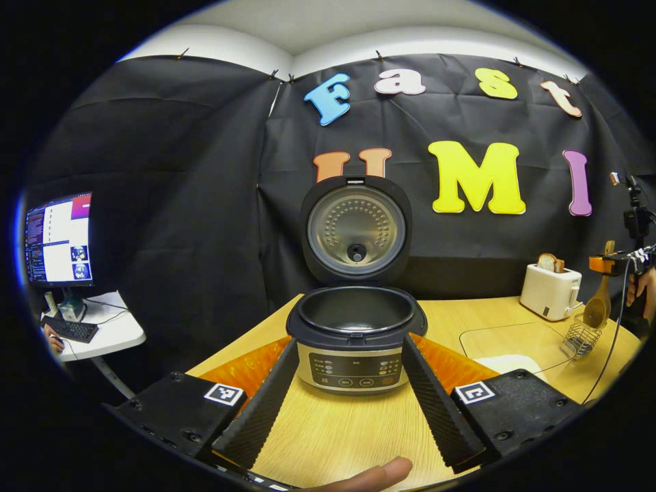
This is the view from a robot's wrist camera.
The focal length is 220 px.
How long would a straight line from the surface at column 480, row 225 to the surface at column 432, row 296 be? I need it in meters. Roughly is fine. about 0.33 metres
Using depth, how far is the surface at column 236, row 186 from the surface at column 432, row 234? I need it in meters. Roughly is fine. about 0.80 metres
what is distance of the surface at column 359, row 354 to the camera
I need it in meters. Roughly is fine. about 0.22 metres
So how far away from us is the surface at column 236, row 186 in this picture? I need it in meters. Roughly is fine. about 0.84 metres
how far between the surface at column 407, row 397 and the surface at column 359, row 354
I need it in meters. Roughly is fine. about 0.15 metres
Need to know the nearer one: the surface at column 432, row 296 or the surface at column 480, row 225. the surface at column 480, row 225
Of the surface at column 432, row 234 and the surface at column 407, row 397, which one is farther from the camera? the surface at column 432, row 234
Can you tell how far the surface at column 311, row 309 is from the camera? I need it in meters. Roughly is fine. about 0.35 metres
